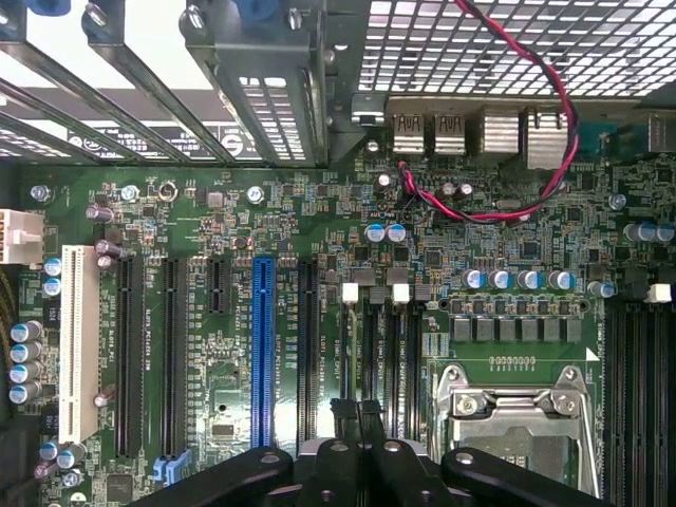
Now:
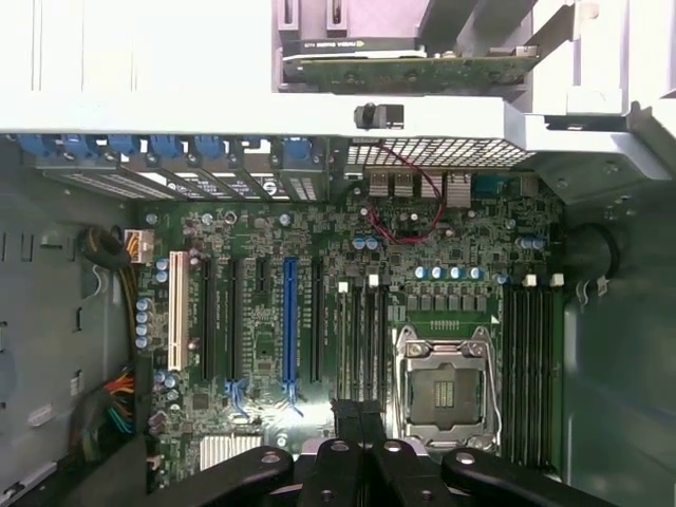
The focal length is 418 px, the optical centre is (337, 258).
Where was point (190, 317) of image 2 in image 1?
[104, 351]
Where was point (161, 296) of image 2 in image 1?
[53, 317]
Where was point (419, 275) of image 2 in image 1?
[474, 283]
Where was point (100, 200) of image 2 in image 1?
out of view
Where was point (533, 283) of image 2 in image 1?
[665, 297]
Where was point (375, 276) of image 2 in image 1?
[403, 285]
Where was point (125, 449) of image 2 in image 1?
out of view
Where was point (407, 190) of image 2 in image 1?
[455, 144]
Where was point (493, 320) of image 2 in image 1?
[590, 356]
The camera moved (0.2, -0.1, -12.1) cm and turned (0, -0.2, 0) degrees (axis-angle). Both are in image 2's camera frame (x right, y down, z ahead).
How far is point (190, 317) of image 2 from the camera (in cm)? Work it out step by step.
Match in image 1: (104, 351)
Lens distortion: small
With the camera's turn undone = (104, 351) rotated by (0, 0.2, 0) degrees = (106, 351)
Parallax in x = 106 − 190 = -84 px
Pixels from centre = 106 − 337 = -231 px
Depth = (focal length × move right − pixels from centre × move ahead) ÷ parallax = (418 × 0.2 − (-231) × (-12.1)) ÷ (-84) = (83.6 − 2795.1) ÷ (-84) = -2711.5 ÷ (-84) = 32.3 cm
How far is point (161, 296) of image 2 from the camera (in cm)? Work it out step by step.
Match in image 1: (53, 317)
Lens distortion: small
With the camera's turn undone = (53, 317) rotated by (0, 0.2, 0) degrees = (55, 317)
Parallax in x = 55 − 161 = -106 px
Pixels from centre = 55 − 337 = -282 px
Depth = (focal length × move right − pixels from centre × move ahead) ÷ parallax = (418 × 0.2 − (-282) × (-12.1)) ÷ (-106) = (83.6 − 3412.2) ÷ (-106) = -3328.6 ÷ (-106) = 31.4 cm
